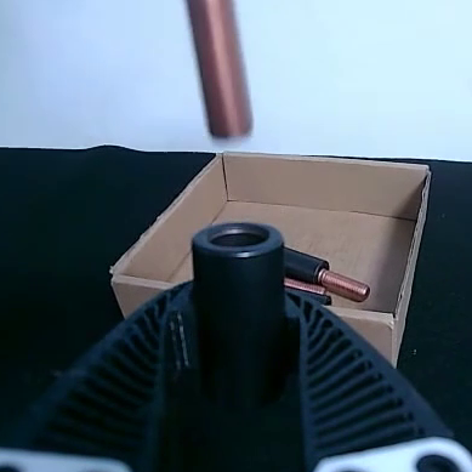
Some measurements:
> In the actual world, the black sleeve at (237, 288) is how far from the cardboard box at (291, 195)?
Estimated: 302 mm.
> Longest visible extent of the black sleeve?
around 39 mm
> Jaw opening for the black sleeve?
18 mm
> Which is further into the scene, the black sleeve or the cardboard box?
Probably the cardboard box.
